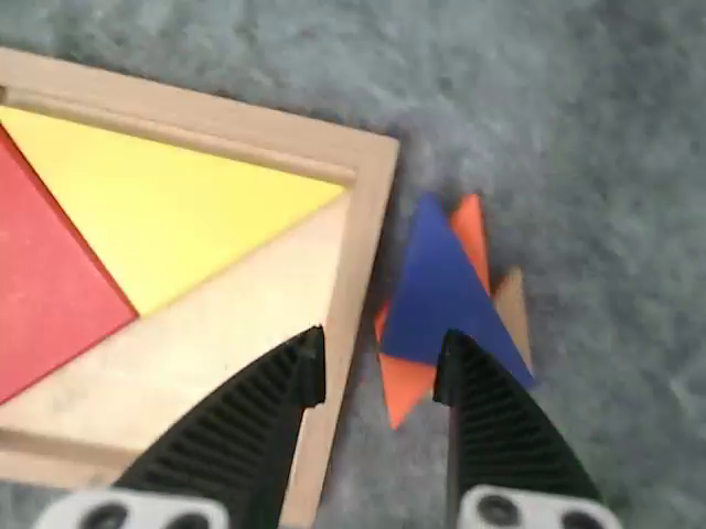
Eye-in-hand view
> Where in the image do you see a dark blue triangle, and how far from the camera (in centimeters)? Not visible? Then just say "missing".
<441, 288>, 14.2 cm
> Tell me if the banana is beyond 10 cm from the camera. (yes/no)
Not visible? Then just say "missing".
missing
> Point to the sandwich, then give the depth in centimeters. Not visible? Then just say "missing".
missing
